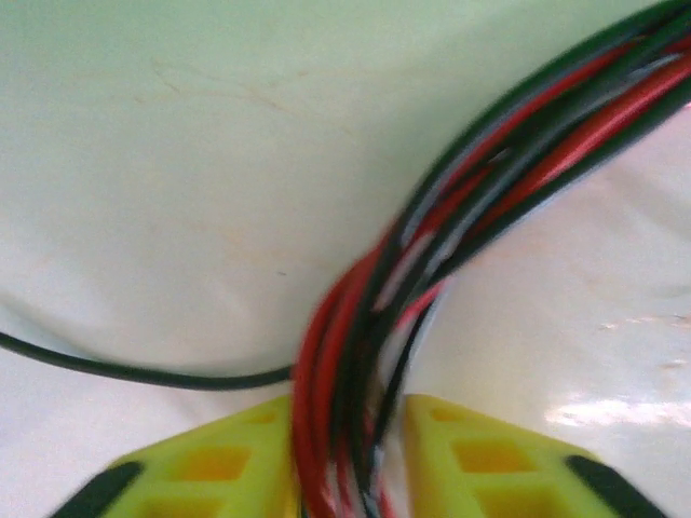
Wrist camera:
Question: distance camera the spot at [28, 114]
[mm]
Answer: 94 mm

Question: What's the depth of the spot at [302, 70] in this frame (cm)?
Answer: 8.2 cm

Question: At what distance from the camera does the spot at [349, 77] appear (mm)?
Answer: 80 mm

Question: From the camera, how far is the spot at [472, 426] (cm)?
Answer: 7.4 cm

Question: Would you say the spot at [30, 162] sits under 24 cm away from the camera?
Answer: yes

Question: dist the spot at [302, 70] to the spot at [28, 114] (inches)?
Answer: 2.5 in

